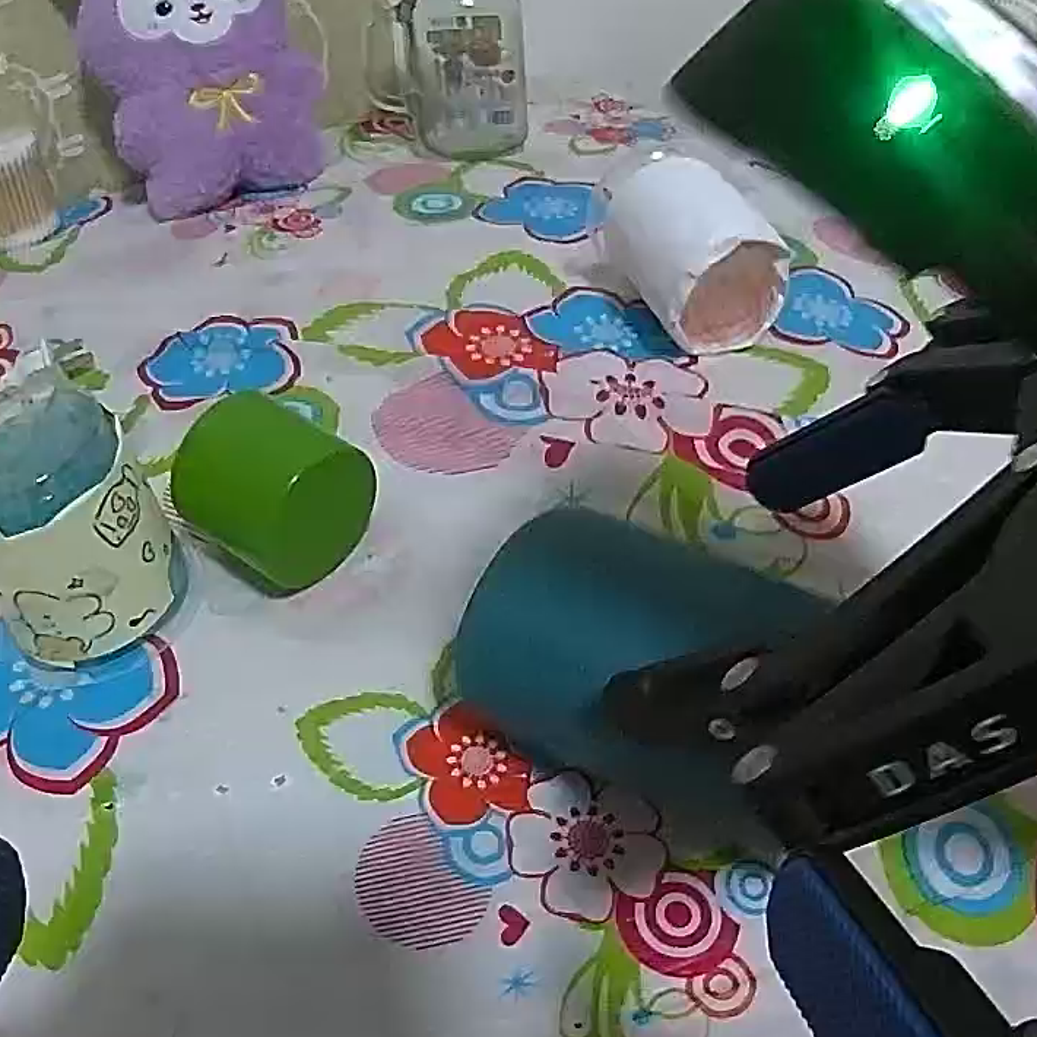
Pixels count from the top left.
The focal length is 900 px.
> is the green cup thinner than 28 millimeters across
Return JSON.
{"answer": false}
> Could you tell me how far apart the purple plush toy @ column 181, row 6 and the green cup @ column 263, row 481 really are, in mm? Return JSON.
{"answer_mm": 390}
> Given the green cup and the purple plush toy, return the one farther from the camera. Return JSON.
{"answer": "purple plush toy"}
